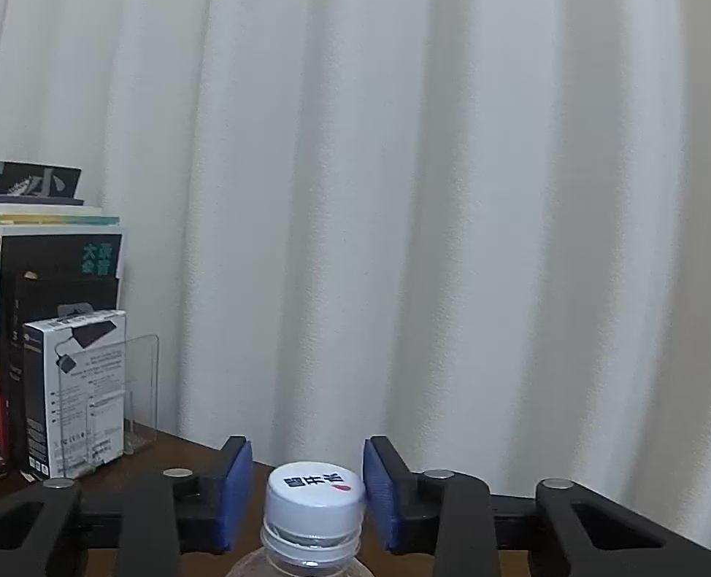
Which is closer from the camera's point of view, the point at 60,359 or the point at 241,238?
the point at 60,359

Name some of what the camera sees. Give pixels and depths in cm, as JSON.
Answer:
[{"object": "bottle", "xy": [300, 572], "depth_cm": 12.7}]

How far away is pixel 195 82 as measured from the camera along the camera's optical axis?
555 mm

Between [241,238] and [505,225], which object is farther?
[241,238]

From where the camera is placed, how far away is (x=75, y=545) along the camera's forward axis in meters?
0.071

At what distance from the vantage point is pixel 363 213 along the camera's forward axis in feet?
1.676

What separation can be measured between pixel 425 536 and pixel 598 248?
42.2cm

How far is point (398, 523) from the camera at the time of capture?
0.304ft

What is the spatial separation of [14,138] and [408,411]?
654mm

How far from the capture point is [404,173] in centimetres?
50.6

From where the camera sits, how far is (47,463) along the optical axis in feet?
1.314

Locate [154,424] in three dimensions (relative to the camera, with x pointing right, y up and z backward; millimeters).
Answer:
(-212, -143, -539)

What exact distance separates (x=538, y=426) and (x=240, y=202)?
0.366m

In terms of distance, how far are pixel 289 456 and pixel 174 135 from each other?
370 millimetres

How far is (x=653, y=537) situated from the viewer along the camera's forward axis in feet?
0.231

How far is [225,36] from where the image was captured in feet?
1.730

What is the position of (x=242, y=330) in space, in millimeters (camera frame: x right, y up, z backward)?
(-117, -44, -562)
